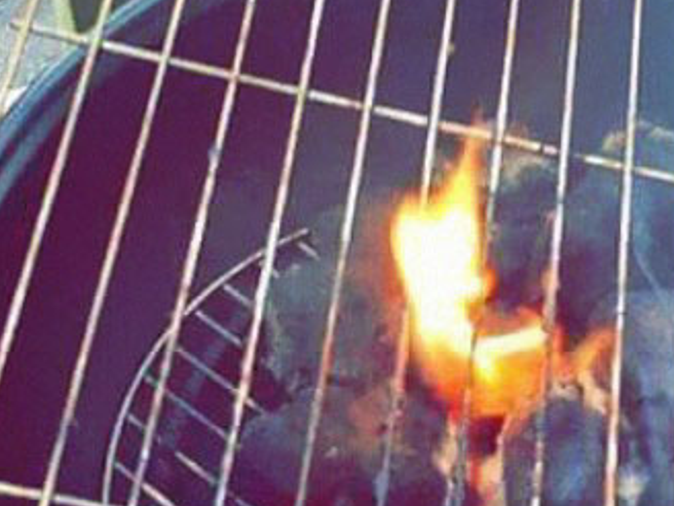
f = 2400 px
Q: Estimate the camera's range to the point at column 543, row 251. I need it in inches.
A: 35 in
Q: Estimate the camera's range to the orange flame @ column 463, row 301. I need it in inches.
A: 35 in
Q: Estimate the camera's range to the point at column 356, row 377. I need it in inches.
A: 34 in
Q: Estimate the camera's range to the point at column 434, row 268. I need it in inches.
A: 35 in
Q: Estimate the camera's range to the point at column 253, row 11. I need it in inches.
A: 35 in
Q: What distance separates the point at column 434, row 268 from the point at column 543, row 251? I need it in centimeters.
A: 4 cm
